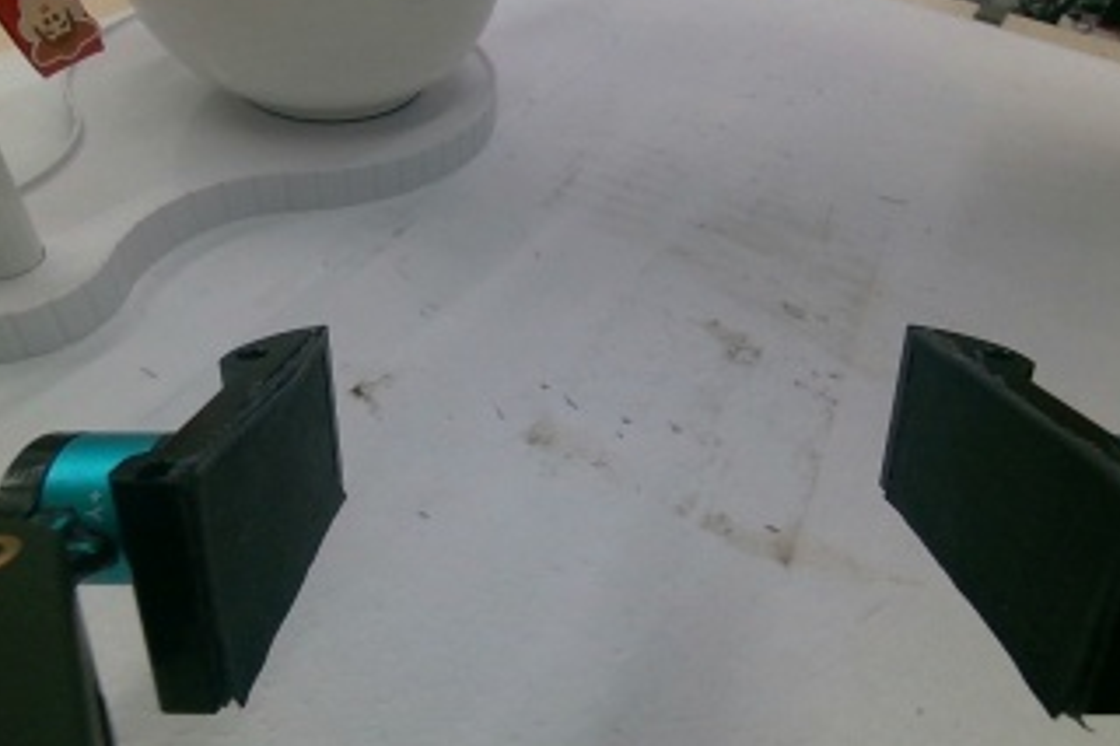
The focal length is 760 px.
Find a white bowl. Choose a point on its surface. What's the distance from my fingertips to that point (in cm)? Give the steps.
Where the fingertips would meet: at (615, 407), depth ≈ 11.2 cm
White bowl: at (327, 43), depth ≈ 24.5 cm
Forward = object depth - fingertip depth = 24.5 - 11.2 = 13.3 cm
Right of the fingertips ≈ -8.1 cm
Down from the fingertips ≈ -11.0 cm
Total distance = sqrt(forward^2 + right^2 + down^2) = sqrt(13.3^2 + (-8.1)^2 + (-11.0)^2) = 19.1 cm
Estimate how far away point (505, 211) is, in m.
0.29
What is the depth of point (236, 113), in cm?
28.5
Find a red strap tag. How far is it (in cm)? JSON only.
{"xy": [43, 26], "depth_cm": 17.3}
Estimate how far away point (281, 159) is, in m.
0.27
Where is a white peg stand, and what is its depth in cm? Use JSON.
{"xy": [187, 162], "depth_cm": 25.7}
